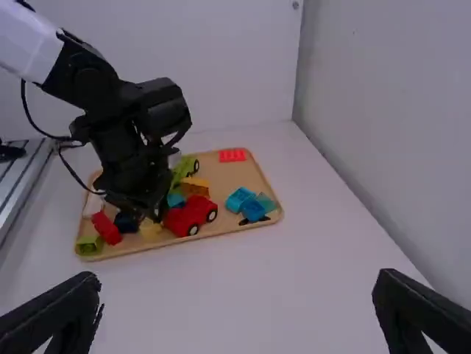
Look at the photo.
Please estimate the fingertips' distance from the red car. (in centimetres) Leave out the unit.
43.4
